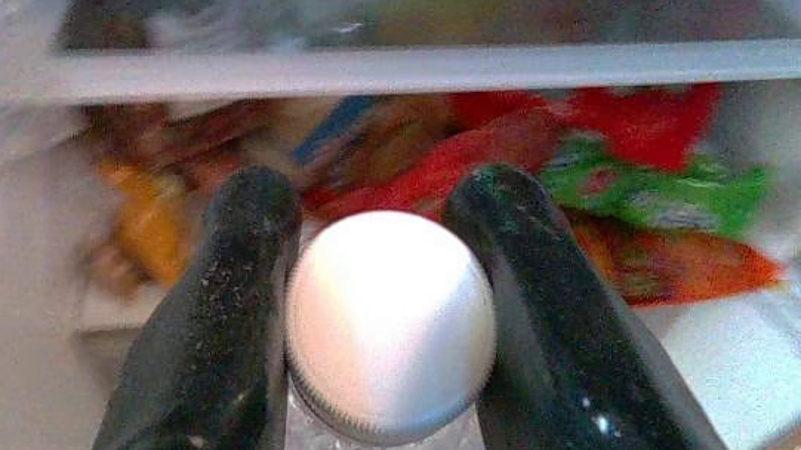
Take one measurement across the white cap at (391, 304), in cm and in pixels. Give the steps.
Real span ~ 3.1 cm
Edges: (391, 212), (391, 444)
Span in pixels = 444 - 212 = 232 px
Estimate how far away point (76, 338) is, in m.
0.44
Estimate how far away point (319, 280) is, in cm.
7.7
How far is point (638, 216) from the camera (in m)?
0.46
